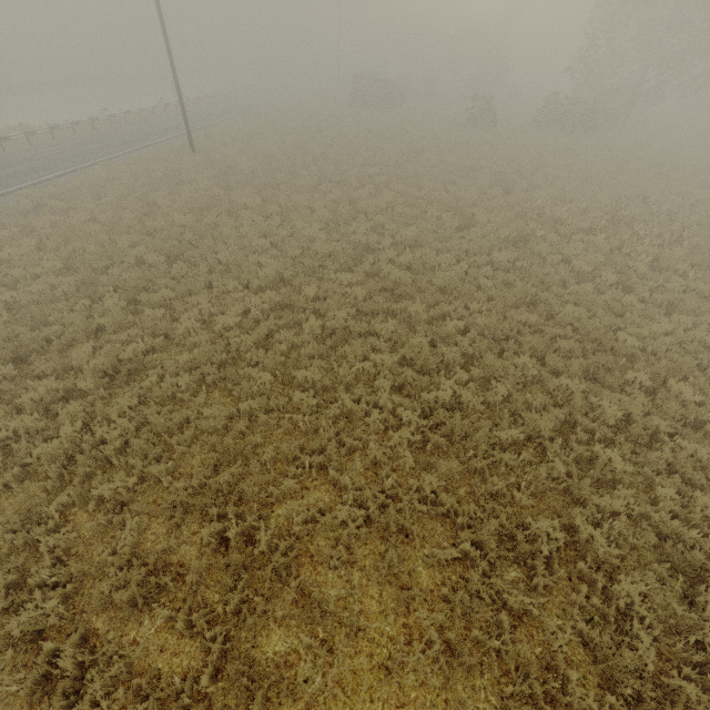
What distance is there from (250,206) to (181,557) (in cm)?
1468

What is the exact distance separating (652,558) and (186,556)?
7.37 metres

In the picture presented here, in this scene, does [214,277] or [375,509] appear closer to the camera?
[375,509]

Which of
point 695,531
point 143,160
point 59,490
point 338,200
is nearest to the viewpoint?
point 695,531

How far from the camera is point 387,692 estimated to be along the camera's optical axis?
444cm

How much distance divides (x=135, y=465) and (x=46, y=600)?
2151 mm

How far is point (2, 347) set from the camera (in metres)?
8.78

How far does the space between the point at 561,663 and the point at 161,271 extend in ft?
43.7

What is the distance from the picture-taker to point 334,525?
5965 mm

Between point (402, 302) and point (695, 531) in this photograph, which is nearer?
point (695, 531)

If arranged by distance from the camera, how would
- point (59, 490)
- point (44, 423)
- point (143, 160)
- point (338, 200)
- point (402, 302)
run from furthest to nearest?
point (143, 160)
point (338, 200)
point (402, 302)
point (44, 423)
point (59, 490)

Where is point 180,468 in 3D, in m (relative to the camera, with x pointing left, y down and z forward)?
(3.30, 2.15, 6.71)

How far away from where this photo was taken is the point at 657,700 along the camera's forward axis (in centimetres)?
430

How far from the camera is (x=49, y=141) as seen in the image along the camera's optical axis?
25.8 metres

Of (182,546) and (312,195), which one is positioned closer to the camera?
(182,546)

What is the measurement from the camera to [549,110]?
30.9 meters

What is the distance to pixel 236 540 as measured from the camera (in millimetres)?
5406

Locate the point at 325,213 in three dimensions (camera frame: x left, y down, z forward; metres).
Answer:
(1.30, -6.24, 15.66)

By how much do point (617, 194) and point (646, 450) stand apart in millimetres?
16324

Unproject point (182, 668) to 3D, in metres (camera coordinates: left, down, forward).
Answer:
(2.22, 4.04, 4.58)

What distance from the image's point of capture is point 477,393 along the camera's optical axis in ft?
26.1
